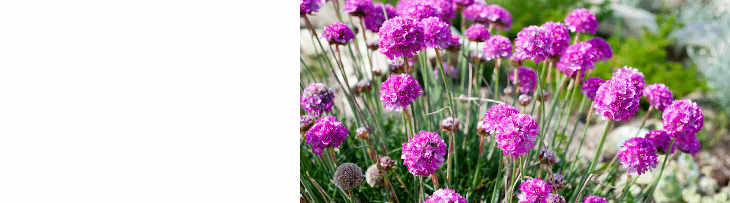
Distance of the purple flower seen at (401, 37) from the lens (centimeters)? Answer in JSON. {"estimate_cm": 29.9}
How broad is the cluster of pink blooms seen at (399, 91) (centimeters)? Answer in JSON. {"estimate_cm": 2.2}
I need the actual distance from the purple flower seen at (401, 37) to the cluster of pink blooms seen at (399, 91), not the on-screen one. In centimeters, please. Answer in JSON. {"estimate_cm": 2.9}
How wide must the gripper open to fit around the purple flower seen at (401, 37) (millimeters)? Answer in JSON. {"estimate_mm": 24}
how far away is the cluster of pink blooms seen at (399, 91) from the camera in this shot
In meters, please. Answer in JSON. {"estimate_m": 0.297}
